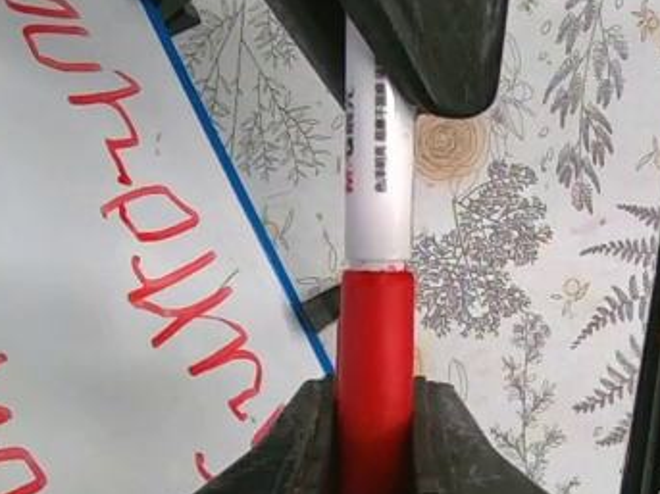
what depth is the point at (530,250) at
37.5 cm
Need the closer of the point at (347,460) and the point at (203,258) to the camera.
the point at (347,460)
does the point at (318,270) exceed 19 cm in distance from the camera
True or false?
true
